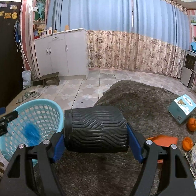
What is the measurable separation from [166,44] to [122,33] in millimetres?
1251

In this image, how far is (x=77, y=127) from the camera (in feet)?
0.303

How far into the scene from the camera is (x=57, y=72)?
5.191 feet

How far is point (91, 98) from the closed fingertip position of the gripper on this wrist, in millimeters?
1076

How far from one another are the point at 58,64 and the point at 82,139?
172.4cm

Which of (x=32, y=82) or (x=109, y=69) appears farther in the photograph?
(x=109, y=69)

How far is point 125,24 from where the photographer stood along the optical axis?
1.518 meters

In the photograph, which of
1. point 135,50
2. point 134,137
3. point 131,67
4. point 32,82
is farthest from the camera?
point 131,67

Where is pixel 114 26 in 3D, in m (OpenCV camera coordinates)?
(0.371, -1.578, 1.581)

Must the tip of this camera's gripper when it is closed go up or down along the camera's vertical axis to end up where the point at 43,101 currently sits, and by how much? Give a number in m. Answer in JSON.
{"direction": "up", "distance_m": 0.027}

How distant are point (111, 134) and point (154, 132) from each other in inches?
6.59

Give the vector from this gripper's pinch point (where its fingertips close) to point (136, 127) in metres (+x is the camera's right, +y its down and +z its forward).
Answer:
(0.094, 0.035, 0.077)

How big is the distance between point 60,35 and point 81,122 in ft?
5.424

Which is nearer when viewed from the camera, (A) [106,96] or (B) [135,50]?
(A) [106,96]

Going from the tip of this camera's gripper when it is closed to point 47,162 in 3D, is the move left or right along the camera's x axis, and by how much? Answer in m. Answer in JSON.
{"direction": "left", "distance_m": 0.035}

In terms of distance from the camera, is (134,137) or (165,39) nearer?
(134,137)

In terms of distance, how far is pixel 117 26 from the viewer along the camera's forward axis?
1.578 metres

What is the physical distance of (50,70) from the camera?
157.7 cm

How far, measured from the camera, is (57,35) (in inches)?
47.13

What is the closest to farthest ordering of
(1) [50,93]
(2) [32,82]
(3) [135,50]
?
(1) [50,93] < (2) [32,82] < (3) [135,50]

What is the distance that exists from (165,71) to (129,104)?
2.679 m

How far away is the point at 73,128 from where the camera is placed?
0.092 metres

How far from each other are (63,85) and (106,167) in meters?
1.550

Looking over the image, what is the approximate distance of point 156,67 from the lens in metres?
2.064

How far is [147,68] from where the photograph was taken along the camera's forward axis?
2124 millimetres

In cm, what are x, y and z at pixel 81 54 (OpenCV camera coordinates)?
(-28.4, -74.2, 144.2)

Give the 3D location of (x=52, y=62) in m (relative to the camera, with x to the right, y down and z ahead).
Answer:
(-0.829, -0.651, 1.491)
